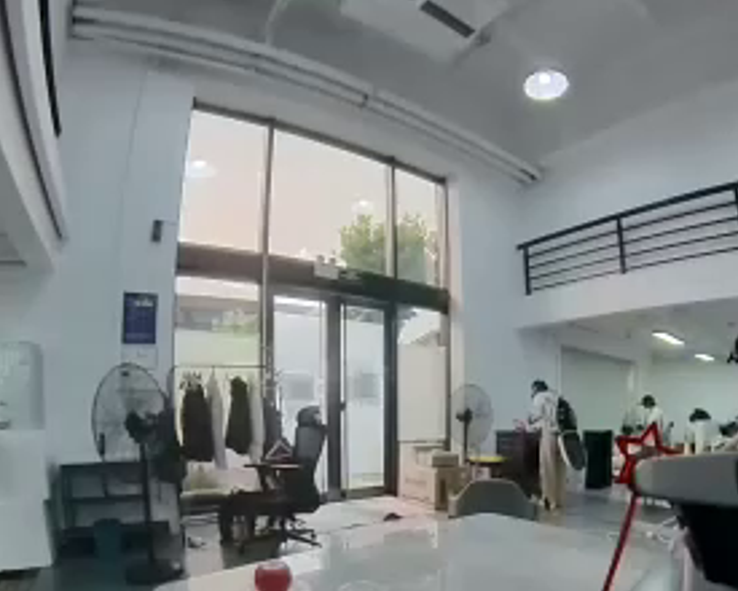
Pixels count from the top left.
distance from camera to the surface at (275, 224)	454 centimetres
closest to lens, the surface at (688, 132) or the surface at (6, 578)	the surface at (6, 578)
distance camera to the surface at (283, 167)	479 centimetres
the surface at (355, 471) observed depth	435 centimetres
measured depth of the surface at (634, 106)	483 centimetres
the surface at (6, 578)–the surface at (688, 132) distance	789 centimetres
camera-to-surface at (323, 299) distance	466 centimetres
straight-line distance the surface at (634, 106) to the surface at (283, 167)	439 centimetres
